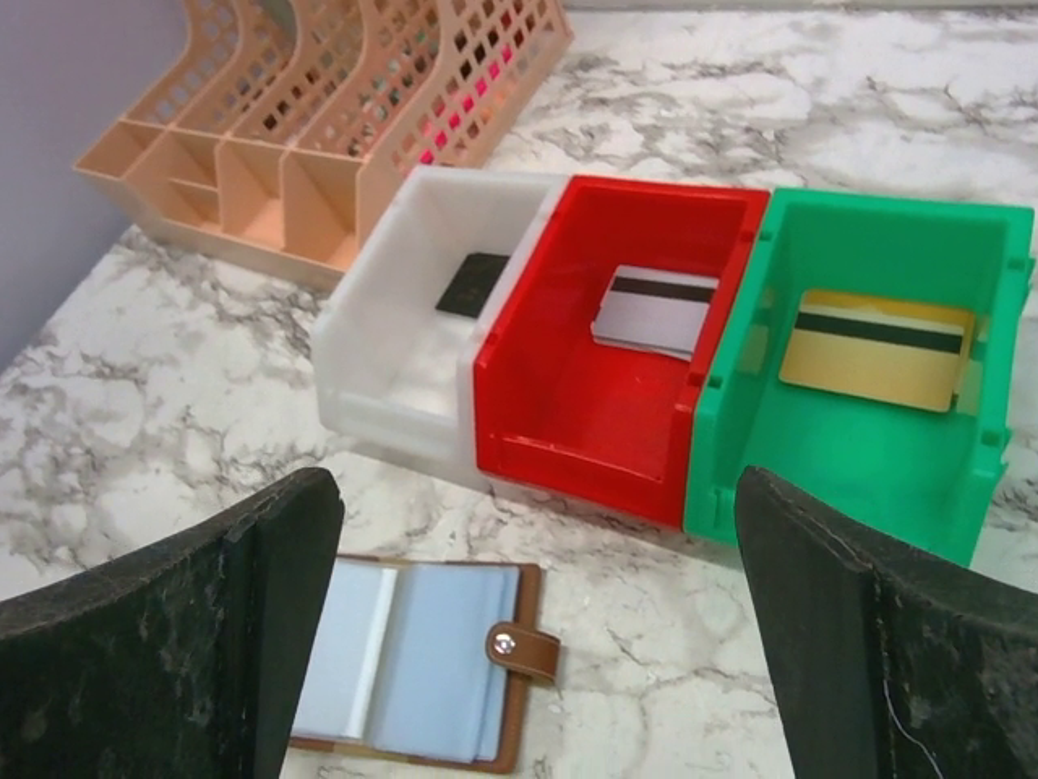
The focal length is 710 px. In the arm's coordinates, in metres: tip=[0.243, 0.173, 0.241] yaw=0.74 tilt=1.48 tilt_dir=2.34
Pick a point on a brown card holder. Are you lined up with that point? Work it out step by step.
Brown card holder: at (523, 649)
Where the gripper would land if it went straight down: (692, 695)
Error right in the image: about -0.078 m
Error up in the image: about 0.023 m
Image right, in the arm's axes = (cos(yaw), sin(yaw)) = (cos(0.74), sin(0.74)) = (0.738, 0.674)
Image up, in the arm's axes = (-sin(yaw), cos(yaw)) = (-0.674, 0.738)
Move = error right * image right + error up * image up = -0.078 * (0.738, 0.674) + 0.023 * (-0.674, 0.738) = (-0.073, -0.036) m
Target = tip + move = (0.243, 0.173) + (-0.073, -0.036) = (0.170, 0.137) m
Length of the move = sqrt((-0.073)^2 + (-0.036)^2) = 0.081 m
Lined up (within 0.02 m)? 0.081 >= 0.02, so no
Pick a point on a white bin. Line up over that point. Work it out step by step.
White bin: at (394, 349)
Where the gripper would land if it went straight down: (692, 695)
Error right in the image: about -0.172 m
Error up in the image: about 0.226 m
Image right, in the arm's axes = (cos(yaw), sin(yaw)) = (cos(0.74), sin(0.74)) = (0.738, 0.674)
Image up, in the arm's axes = (-sin(yaw), cos(yaw)) = (-0.674, 0.738)
Move = error right * image right + error up * image up = -0.172 * (0.738, 0.674) + 0.226 * (-0.674, 0.738) = (-0.279, 0.051) m
Target = tip + move = (0.243, 0.173) + (-0.279, 0.051) = (-0.036, 0.224) m
Length of the move = sqrt((-0.279)^2 + 0.051^2) = 0.284 m
Lined up before moving (within 0.02 m)? 0.284 >= 0.02, so no
